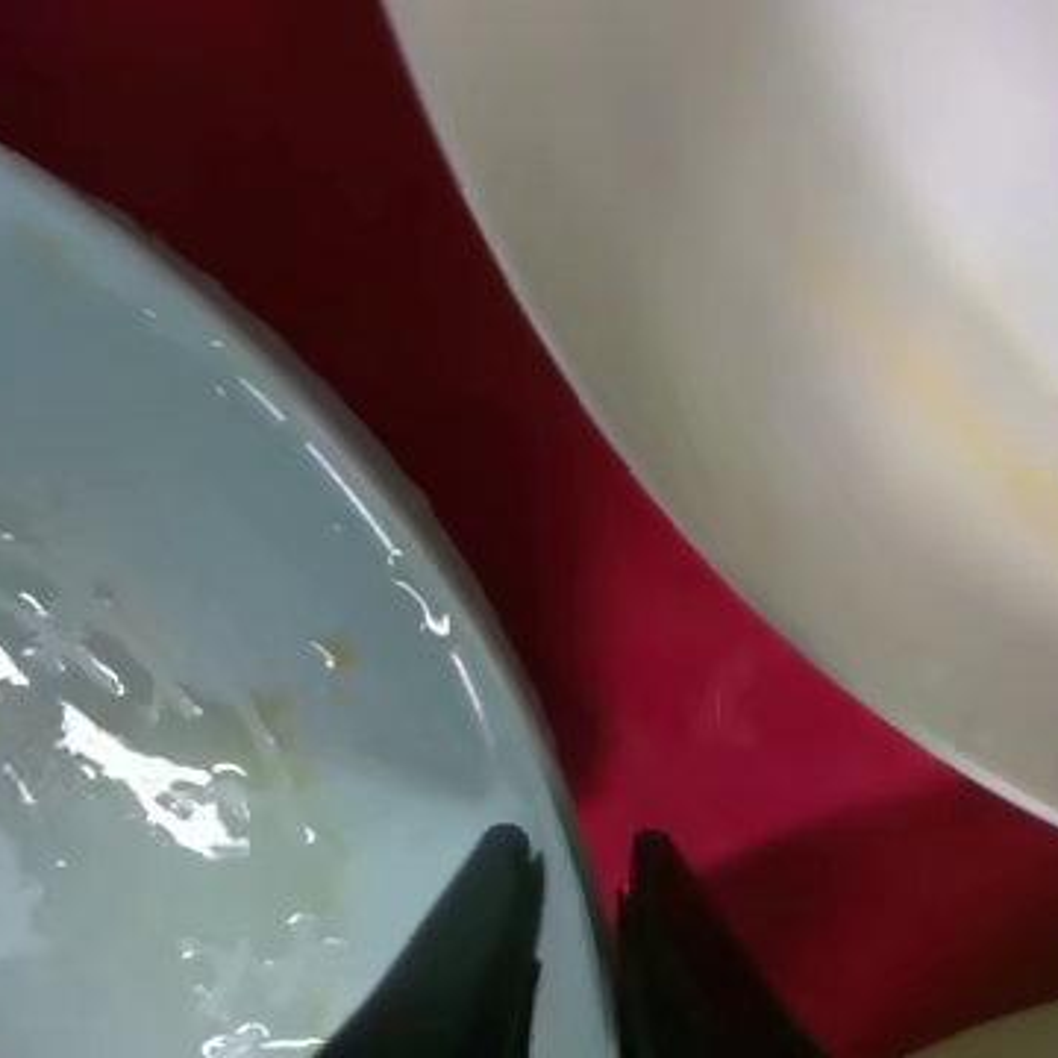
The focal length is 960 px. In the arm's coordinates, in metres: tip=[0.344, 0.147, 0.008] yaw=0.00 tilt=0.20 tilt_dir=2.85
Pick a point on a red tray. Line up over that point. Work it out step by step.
Red tray: at (727, 677)
Spot straight below the gripper: (587, 809)
Gap right in the image ≈ 0.014 m
Gap up in the image ≈ 0.016 m
Image right, in the arm's axes = (cos(yaw), sin(yaw)) = (cos(0.00), sin(0.00)) = (1.000, 0.000)
Image up, in the arm's axes = (-sin(yaw), cos(yaw)) = (0.000, 1.000)
Move = gap right * image right + gap up * image up = 0.014 * (1.000, 0.000) + 0.016 * (0.000, 1.000) = (0.014, 0.016) m
Goal = tip + move = (0.344, 0.147) + (0.014, 0.016) = (0.358, 0.163) m
Distance to move = sqrt(0.014^2 + 0.016^2) = 0.021 m
Lined up before the move (within 0.02 m)? 0.021 >= 0.02, so no
